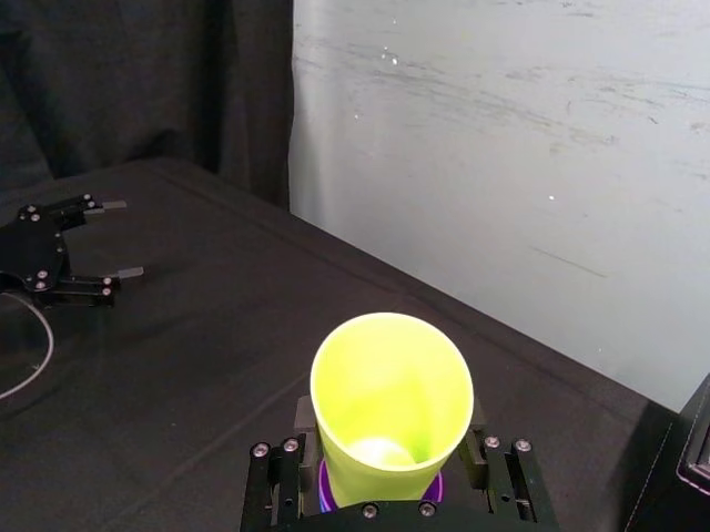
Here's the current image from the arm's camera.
Q: Does the surface at (301, 371) appear closer to the camera than the surface at (599, 305) in this picture? Answer yes or no.
A: yes
Q: I'm checking: the yellow-green cup further than 10 cm from the camera? Answer yes or no. Not visible? Then just say "absent".
A: yes
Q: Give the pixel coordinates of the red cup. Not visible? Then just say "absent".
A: absent
Q: From this vantage point, how far off is the surface at (422, 30)? No need to be exact.
A: approx. 68 cm
